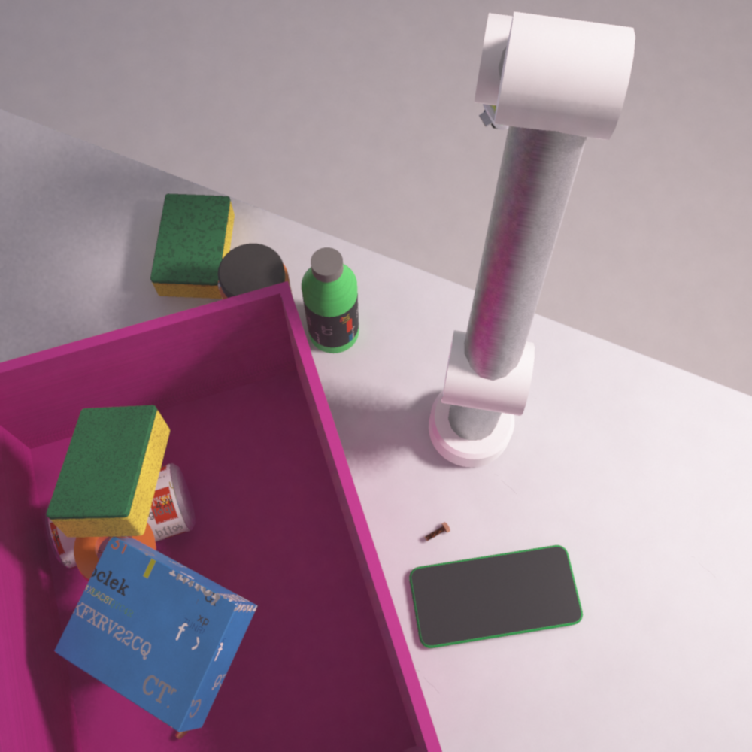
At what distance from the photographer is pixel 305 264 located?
917mm

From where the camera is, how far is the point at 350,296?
784mm

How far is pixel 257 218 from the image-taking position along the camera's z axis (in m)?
0.941

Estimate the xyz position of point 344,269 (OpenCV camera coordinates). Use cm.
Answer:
(-3.0, -10.1, 77.4)

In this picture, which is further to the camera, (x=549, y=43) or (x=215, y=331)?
(x=215, y=331)

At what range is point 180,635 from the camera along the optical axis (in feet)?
2.006

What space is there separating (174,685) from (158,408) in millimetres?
316

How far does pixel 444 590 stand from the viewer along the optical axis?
0.770 metres

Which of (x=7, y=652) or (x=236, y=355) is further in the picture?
(x=236, y=355)

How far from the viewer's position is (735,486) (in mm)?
818

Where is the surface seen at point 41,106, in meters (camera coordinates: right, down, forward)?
(-0.776, -0.626, 1.898)

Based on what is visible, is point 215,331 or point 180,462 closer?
point 215,331

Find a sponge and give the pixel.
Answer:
[192,245]

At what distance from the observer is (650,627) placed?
765mm

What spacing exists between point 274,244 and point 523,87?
50.4cm

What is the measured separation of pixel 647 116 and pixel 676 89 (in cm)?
11.4

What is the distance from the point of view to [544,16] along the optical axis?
0.472 meters

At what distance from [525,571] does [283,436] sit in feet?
0.895
